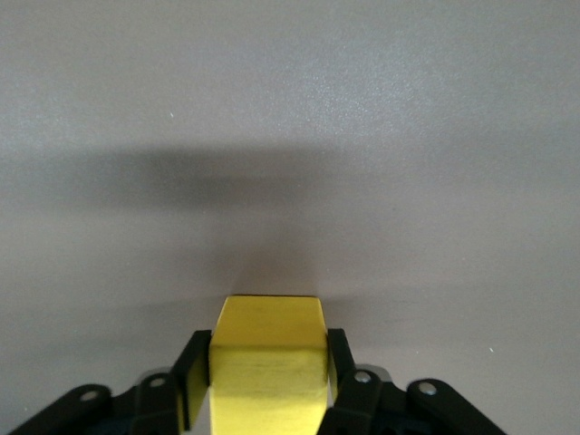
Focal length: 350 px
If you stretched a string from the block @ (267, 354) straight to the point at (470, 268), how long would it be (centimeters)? 11.4 cm
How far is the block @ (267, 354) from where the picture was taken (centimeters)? 13.8 cm
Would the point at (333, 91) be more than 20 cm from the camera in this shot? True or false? False
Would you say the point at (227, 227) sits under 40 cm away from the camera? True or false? True
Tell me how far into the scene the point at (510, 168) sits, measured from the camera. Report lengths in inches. 6.6 in
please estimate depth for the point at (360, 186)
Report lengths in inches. 6.7 in
